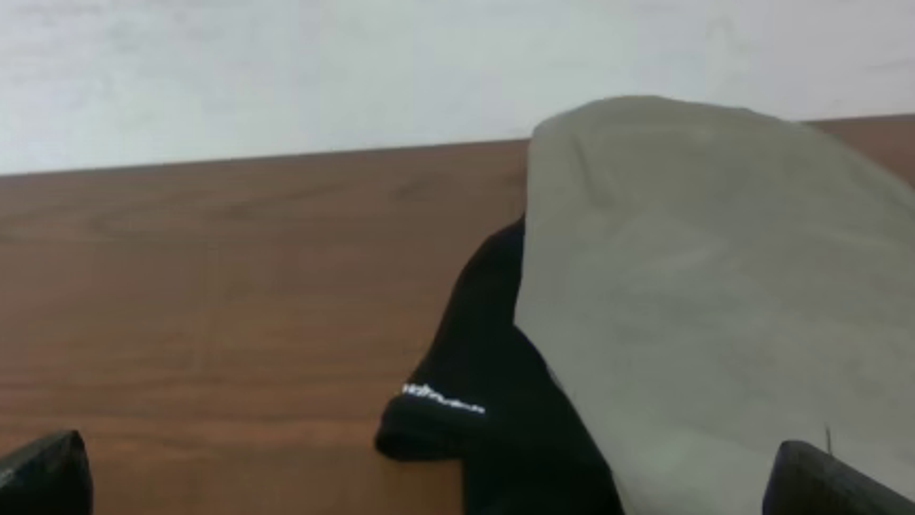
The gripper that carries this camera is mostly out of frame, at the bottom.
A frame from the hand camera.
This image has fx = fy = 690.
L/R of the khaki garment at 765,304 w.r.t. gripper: right
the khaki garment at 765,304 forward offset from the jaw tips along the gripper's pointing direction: 203mm
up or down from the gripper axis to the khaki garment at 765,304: down
